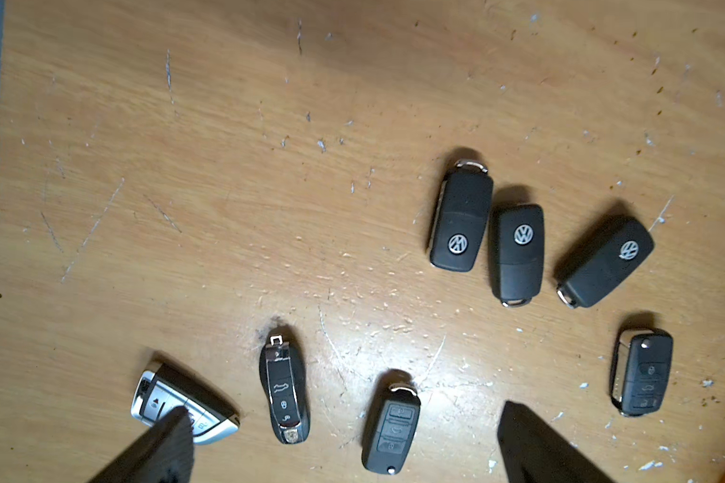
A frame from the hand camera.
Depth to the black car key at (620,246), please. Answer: Looking through the camera, the black car key at (620,246) is about 0.217 metres away.
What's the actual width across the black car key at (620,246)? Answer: Width-wise, the black car key at (620,246) comes in at 0.034 metres.
